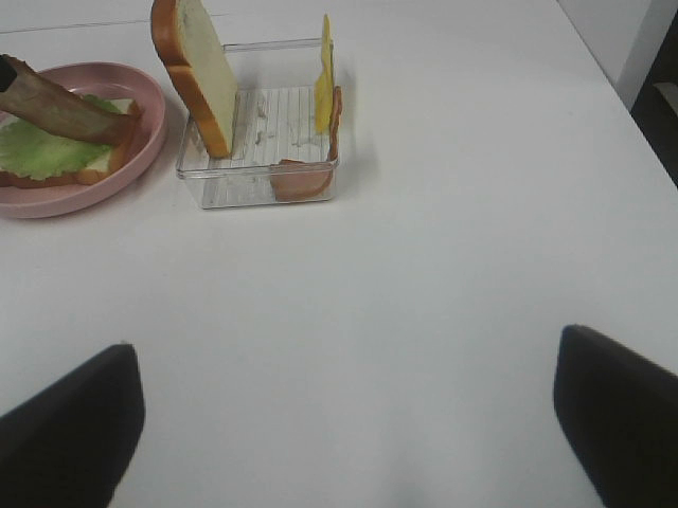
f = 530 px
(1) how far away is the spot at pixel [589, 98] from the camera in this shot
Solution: 20.6 in
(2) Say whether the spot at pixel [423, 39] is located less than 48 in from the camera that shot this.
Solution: yes
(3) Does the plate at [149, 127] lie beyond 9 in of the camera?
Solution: yes
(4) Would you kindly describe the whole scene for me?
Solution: A pale tabletop is seen from above, with a pink plate at the upper left holding bread and something green and leafy. Beside it is a clear rectangular container with a slice of bread standing in it, along with a thin yellow item and some reddish-brown pieces. Two dark shapes, probably the gripper's fingers, reach in from the lower left and right, and most of the table is empty.
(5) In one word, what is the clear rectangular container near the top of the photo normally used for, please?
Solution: Storage
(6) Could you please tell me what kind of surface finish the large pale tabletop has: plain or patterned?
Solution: Plain, with no bold pattern
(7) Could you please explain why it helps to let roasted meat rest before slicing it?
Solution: Resting lets the meat hold on to more of its juices, so it stays moist when it is cut.
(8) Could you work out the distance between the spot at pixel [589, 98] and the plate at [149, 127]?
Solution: 17.0 in
